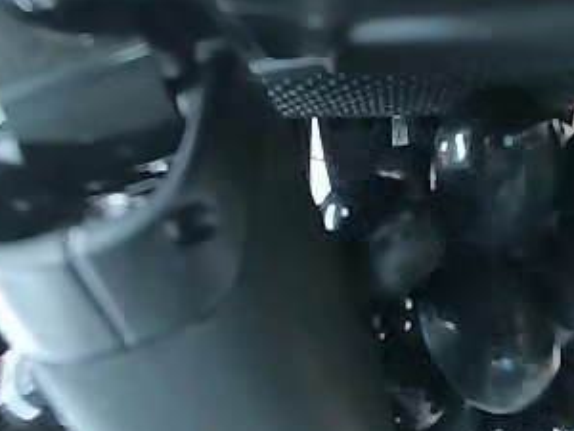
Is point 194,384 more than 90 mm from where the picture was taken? No
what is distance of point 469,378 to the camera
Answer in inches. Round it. Approximately 3 in
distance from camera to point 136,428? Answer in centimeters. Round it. Approximately 7 cm
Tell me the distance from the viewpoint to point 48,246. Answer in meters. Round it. Approximately 0.06 m
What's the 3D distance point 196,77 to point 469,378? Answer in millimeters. Approximately 58 mm
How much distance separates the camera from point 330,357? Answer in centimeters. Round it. Approximately 7 cm
